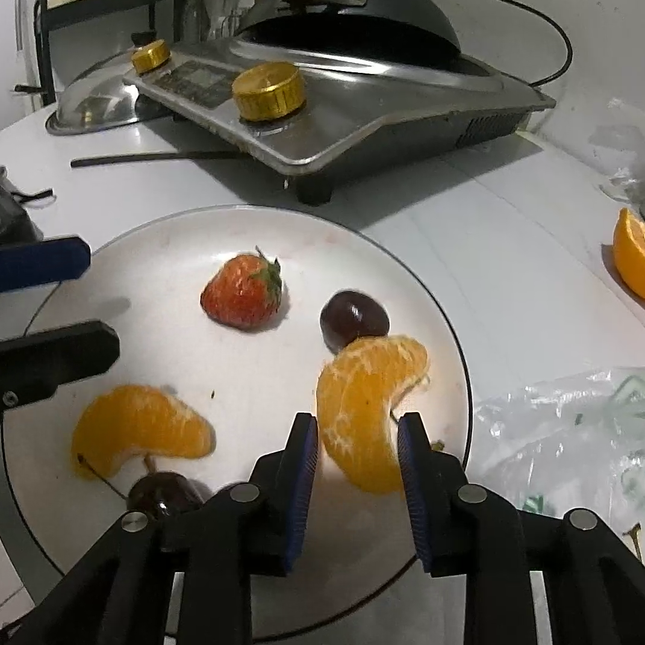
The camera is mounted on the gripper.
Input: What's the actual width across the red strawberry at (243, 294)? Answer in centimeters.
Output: approximately 3.5 cm
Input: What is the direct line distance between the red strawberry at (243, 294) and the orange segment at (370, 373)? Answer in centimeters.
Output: approximately 6.0 cm
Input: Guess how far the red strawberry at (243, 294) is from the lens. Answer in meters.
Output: approximately 0.144 m
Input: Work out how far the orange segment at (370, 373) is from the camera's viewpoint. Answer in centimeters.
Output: approximately 12.9 cm
